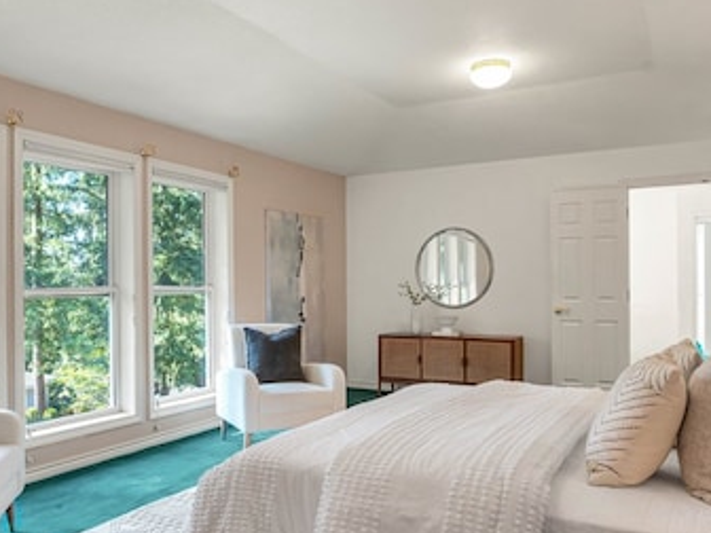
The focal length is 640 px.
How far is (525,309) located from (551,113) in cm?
185

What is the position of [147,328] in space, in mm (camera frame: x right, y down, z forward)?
(-1465, 439, 4416)

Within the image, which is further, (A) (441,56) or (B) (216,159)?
(B) (216,159)

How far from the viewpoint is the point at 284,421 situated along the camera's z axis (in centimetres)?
428

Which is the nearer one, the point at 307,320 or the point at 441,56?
the point at 441,56

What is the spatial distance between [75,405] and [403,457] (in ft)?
9.98

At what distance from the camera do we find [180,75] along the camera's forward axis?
4.06 meters

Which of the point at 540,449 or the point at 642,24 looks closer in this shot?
the point at 540,449

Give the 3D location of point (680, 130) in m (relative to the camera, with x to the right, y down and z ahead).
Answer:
(2.65, -1.12, 5.53)

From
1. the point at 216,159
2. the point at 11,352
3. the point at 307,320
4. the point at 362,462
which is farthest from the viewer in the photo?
the point at 307,320

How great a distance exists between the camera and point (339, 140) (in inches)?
231

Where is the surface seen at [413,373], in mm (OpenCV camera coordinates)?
(546, 1033, 6231)

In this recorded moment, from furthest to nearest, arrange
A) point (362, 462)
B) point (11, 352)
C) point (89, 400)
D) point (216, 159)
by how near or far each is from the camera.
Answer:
point (216, 159)
point (89, 400)
point (11, 352)
point (362, 462)

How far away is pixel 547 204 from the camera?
6.21m

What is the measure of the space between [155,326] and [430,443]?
3.20 m

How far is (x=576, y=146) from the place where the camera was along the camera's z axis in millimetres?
5969

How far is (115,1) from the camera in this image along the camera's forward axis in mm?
3220

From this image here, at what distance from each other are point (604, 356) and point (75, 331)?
439 centimetres

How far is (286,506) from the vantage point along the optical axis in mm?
1841

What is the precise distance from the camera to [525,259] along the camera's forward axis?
6.28m

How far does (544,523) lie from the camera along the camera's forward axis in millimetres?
1576

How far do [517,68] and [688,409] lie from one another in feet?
11.1

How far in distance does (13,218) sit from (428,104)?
339 cm
